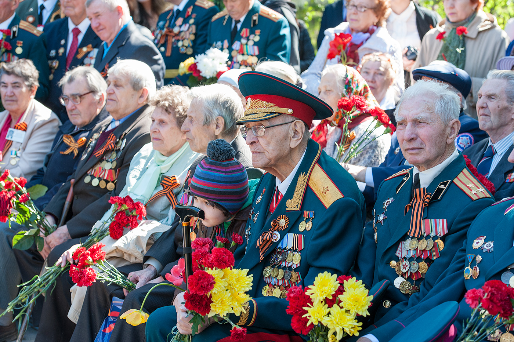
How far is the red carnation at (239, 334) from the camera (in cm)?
441.8
